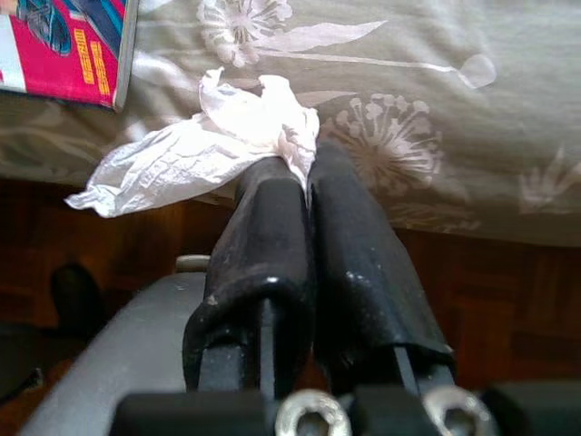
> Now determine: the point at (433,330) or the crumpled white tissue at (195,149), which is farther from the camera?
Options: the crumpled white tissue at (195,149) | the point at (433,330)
the crumpled white tissue at (195,149)
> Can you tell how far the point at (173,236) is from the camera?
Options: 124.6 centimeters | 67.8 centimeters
67.8 centimeters
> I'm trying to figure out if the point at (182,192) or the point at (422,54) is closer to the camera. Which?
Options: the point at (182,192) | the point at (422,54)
the point at (182,192)
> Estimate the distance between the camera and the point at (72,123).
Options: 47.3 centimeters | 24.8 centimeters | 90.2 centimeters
24.8 centimeters
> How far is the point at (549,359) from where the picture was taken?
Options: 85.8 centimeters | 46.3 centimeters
85.8 centimeters
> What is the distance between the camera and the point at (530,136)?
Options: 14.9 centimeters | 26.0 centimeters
26.0 centimeters
